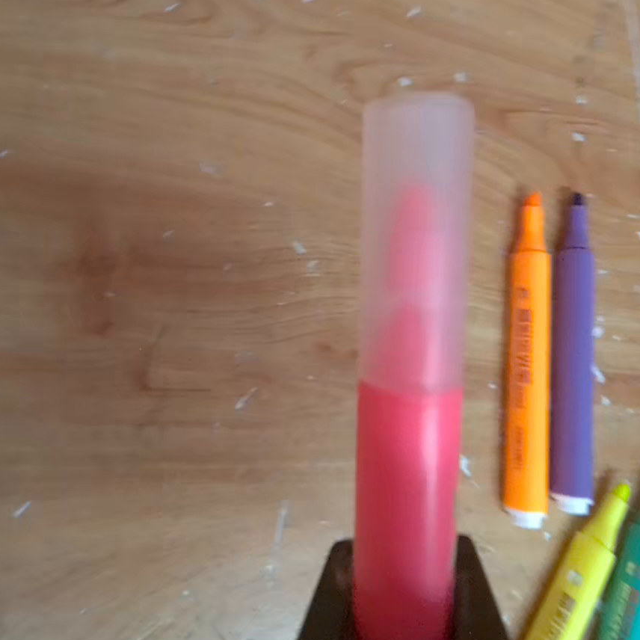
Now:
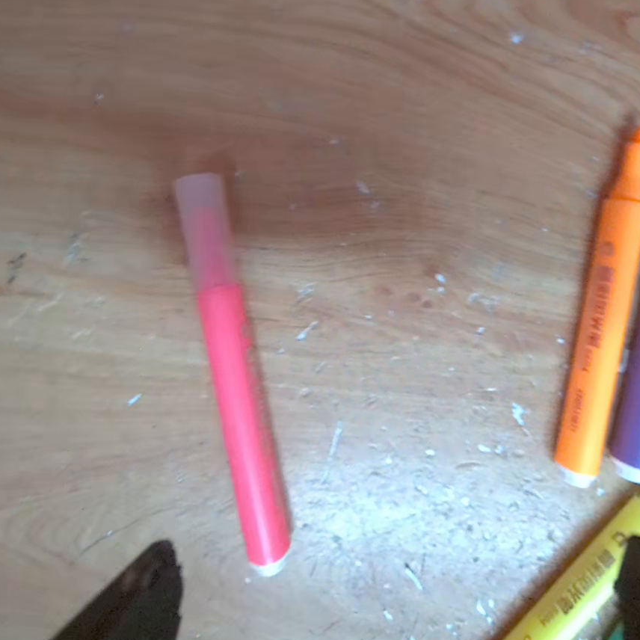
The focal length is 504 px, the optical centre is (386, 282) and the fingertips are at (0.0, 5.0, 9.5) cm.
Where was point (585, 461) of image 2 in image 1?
[534, 498]
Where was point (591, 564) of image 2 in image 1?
[554, 613]
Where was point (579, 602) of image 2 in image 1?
out of view
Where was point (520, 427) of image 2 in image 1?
[467, 478]
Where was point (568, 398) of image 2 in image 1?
[509, 439]
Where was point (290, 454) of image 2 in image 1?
[228, 550]
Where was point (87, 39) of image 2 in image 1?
out of view
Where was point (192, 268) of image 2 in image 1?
[112, 338]
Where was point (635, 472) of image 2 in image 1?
[578, 502]
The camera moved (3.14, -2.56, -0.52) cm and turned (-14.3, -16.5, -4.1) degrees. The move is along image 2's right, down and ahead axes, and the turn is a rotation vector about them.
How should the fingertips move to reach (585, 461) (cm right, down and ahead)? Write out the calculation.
In image 1: (534, 498)
Lens distortion: small
Corrected for the turn = (534, 498) rotated by (14.3, 16.5, 4.1) degrees = (679, 394)
Disparity in x = 679 − 585 = 94 px
Pixels from centre = 679 − 386 = 293 px
Depth = (focal length × move right − pixels from centre × move ahead) / disparity = (504 × 3.14 − 293 × (-0.52)) / 94 = (1582.56 − (-152.36)) / 94 = 1734.92 / 94 = 18.5 cm
Right of the camera ≈ 7.2 cm
Down from the camera ≈ 6.1 cm
From the fingertips = (right, down, depth) − fingertips = (7.2, 6.1, 18.5) − (0.0, 5.0, 9.5) = (7.2, 1.1, 9.0) cm
Is that point where the fingertips would close? no
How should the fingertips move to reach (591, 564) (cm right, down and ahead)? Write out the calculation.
In image 1: (554, 613)
Lens distortion: small
Corrected for the turn = (554, 613) rotated by (14.3, 16.5, 4.1) degrees = (680, 501)
Disparity in x = 680 − 591 = 89 px
Pixels from centre = 680 − 386 = 294 px
Depth = (focal length × move right − pixels from centre × move ahead) / disparity = (504 × 3.14 − 294 × (-0.52)) / 89 = (1582.56 − (-152.88)) / 89 = 1735.44 / 89 = 19.5 cm
Right of the camera ≈ 7.9 cm
Down from the camera ≈ 10.3 cm
From the fingertips = (right, down, depth) − fingertips = (7.9, 10.3, 19.5) − (0.0, 5.0, 9.5) = (7.9, 5.3, 10.0) cm
Is that point where the fingertips would close? no
